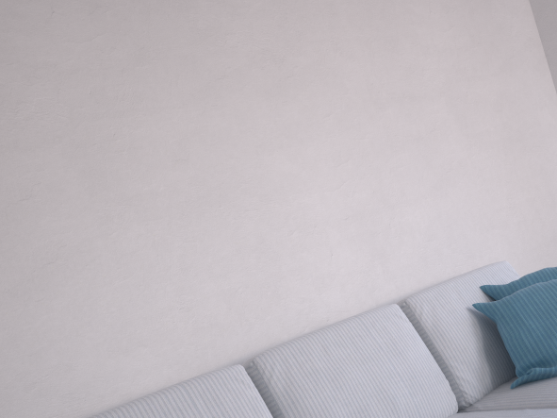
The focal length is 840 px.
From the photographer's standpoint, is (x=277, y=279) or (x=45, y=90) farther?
(x=277, y=279)

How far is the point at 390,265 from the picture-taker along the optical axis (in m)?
3.00

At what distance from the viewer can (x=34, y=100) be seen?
222 cm

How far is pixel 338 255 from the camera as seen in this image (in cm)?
284

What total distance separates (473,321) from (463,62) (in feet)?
4.20

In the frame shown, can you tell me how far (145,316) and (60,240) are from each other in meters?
0.32

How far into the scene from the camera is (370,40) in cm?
320

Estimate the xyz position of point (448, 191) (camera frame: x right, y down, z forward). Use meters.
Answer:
(0.68, -0.07, 3.32)

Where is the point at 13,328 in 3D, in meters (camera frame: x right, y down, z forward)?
(-0.65, 0.29, 2.05)

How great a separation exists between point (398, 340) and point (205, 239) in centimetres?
67

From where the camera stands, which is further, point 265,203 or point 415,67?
point 415,67

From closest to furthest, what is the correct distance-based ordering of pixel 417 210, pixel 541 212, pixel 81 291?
pixel 81 291
pixel 417 210
pixel 541 212

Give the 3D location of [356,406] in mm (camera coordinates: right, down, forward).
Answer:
(218, 548, 2339)

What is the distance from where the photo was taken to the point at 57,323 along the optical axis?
2130 mm

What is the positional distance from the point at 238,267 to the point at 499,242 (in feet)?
4.56

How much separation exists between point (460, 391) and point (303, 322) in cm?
54

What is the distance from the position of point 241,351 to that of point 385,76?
1.29 meters

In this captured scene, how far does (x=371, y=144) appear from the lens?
10.1ft

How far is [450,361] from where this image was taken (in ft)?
8.76

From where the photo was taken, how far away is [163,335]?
7.62 ft

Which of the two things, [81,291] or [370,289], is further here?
[370,289]

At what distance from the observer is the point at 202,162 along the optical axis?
8.33 ft

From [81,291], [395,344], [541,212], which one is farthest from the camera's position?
[541,212]
